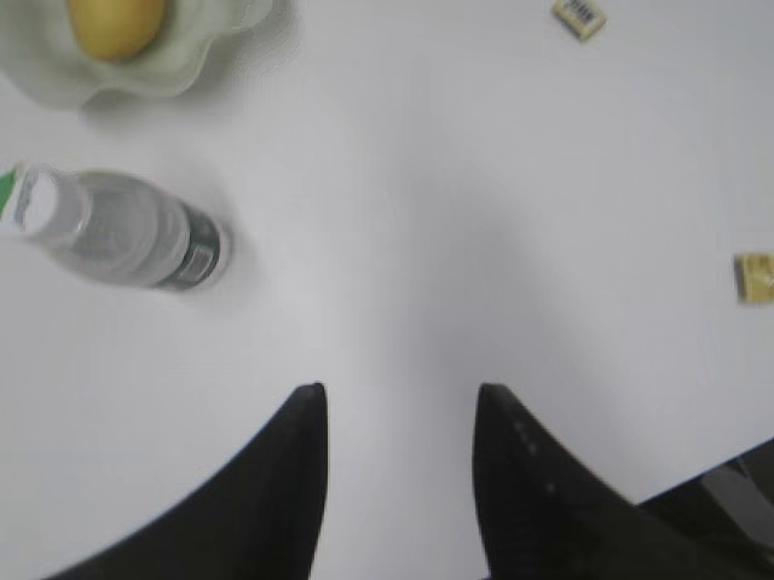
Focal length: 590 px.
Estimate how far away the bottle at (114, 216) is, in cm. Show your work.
True size: about 5.4 cm
Opposite edges: (106, 282), (120, 174)
Size in pixels = sqrt((120 - 106)^2 + (282 - 174)^2) = 109 px
Depth = focal length * true size / size in pixels = 590 * 5.4 / 109 = 29.2 cm
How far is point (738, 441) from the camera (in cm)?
37.9
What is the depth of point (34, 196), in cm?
23.3
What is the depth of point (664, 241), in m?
0.39
